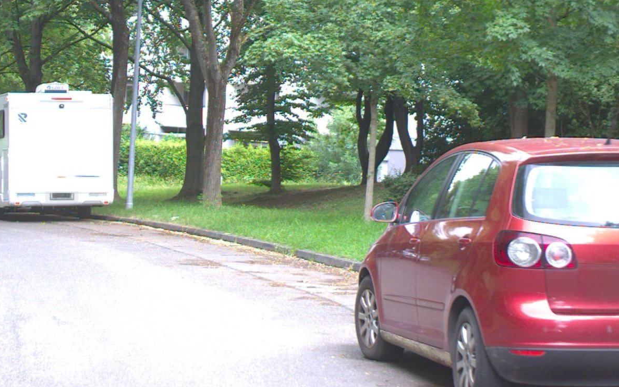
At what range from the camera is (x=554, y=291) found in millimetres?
9674

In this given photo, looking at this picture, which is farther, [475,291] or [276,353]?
[276,353]

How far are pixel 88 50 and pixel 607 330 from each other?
55.1 metres

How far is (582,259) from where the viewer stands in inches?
379

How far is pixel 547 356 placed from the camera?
9623 millimetres

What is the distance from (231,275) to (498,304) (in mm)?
11536

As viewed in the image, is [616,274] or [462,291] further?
[462,291]

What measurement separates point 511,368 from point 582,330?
17.8 inches

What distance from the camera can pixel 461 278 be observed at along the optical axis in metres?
10.4

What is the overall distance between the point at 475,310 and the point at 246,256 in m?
14.6

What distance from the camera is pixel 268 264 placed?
23.4m

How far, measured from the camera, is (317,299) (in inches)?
708

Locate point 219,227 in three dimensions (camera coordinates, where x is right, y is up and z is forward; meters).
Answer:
(-1.59, -0.60, 31.56)

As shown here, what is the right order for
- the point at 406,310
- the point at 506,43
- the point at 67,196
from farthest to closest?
the point at 67,196 > the point at 506,43 > the point at 406,310

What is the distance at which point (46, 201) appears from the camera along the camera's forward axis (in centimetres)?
3816

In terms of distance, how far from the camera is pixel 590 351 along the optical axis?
9.57 m

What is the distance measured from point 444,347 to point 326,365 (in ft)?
5.01

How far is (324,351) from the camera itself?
43.5ft

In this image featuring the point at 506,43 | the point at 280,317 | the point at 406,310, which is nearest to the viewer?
the point at 406,310

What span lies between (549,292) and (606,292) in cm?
30

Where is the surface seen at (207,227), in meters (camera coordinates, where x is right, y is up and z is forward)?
(-1.84, -0.62, 32.30)

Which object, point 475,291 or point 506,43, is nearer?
point 475,291

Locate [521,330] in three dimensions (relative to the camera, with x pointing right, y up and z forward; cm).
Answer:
(114, -73, 967)
